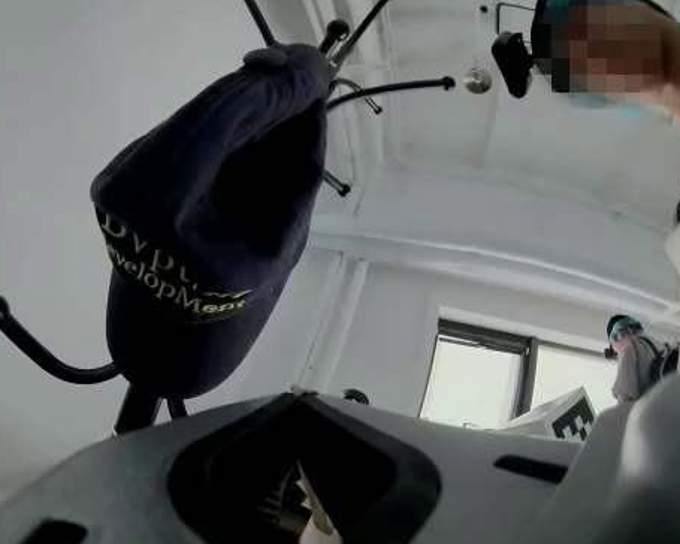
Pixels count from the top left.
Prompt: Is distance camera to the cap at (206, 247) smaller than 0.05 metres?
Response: no

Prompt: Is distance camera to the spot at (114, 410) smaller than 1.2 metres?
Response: yes

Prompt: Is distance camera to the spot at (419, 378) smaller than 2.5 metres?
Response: yes

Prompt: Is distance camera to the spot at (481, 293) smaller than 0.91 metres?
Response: no

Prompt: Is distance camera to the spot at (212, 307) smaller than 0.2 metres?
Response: yes

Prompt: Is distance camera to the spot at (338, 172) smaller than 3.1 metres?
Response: yes

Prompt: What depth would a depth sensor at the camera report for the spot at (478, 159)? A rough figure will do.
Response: approx. 2.09 metres

